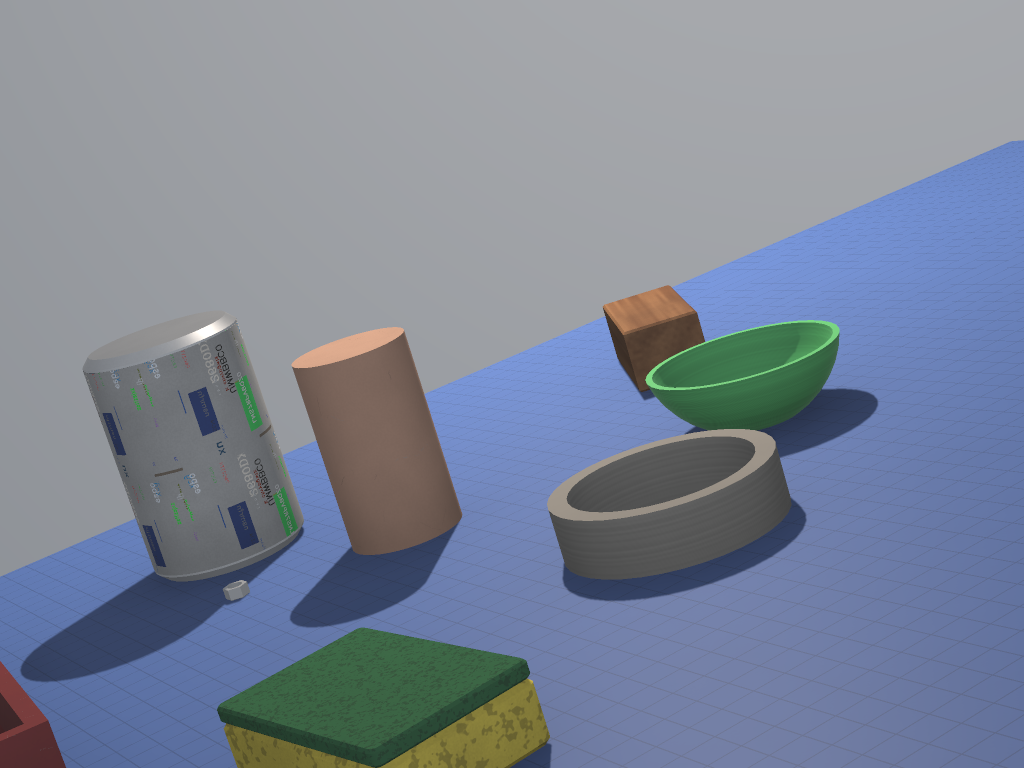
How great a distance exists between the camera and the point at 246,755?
614 mm

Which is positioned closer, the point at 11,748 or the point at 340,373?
the point at 11,748

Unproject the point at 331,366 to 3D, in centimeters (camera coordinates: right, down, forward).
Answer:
(-7.7, -0.7, 80.9)

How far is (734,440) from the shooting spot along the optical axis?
75.8 cm

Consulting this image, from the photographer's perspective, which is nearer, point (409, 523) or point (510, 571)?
point (510, 571)

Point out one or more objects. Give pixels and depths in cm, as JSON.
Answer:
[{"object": "bowl", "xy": [742, 360], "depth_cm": 89.4}]

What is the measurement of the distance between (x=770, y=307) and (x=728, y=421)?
0.809 feet

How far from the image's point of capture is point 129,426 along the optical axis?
2.810 ft

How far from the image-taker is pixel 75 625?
0.863 metres

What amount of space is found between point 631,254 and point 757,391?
2.460 m

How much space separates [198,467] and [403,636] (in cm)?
25.3

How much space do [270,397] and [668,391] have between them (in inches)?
107.77

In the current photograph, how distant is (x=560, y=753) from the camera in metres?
0.577

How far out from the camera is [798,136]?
3.130m

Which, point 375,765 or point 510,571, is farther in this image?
point 510,571

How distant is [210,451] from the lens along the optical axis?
85.7cm

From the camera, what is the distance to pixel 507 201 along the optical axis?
3.291 meters

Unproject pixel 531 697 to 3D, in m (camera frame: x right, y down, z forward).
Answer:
(0.006, 0.096, 0.581)
